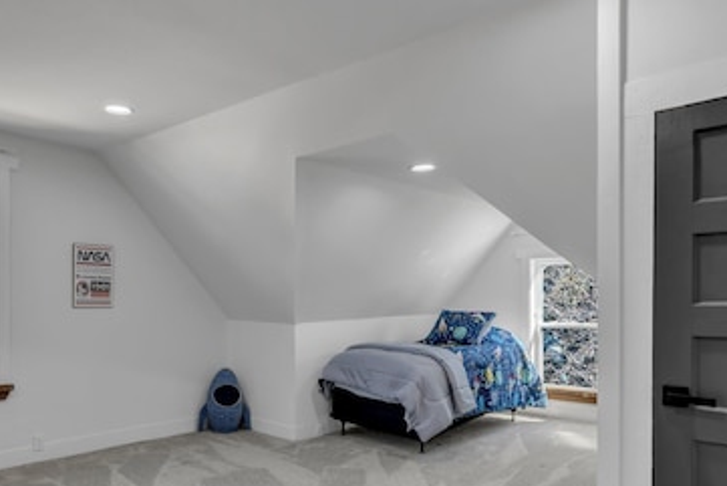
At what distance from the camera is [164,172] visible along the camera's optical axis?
4.50m

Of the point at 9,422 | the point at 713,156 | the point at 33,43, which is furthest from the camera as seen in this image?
the point at 9,422

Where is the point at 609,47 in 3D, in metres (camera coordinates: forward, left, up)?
(2.19, -0.78, 0.61)

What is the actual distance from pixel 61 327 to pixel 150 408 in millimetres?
1008

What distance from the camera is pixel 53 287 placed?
4.33 m

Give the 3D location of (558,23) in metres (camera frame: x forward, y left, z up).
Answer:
(2.64, -0.74, 0.84)

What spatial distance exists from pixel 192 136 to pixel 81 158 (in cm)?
114

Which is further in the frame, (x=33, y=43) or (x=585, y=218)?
(x=585, y=218)

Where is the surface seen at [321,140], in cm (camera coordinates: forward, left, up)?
(366, 26, 57)

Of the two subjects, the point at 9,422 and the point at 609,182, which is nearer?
the point at 609,182

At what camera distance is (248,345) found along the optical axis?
538 cm

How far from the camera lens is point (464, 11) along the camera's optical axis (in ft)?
8.86

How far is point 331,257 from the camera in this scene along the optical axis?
187 inches

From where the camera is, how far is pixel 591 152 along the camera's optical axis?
3.00 m

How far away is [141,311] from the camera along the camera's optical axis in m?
4.89

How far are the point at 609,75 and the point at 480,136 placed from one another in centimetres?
103

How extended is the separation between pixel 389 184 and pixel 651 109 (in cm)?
269

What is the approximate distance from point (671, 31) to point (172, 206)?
360 centimetres

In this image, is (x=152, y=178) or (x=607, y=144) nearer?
(x=607, y=144)

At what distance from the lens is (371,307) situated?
567 centimetres

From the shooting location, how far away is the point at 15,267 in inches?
163

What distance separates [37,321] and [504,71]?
11.4 feet

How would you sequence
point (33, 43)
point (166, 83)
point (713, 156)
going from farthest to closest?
point (166, 83) > point (33, 43) > point (713, 156)
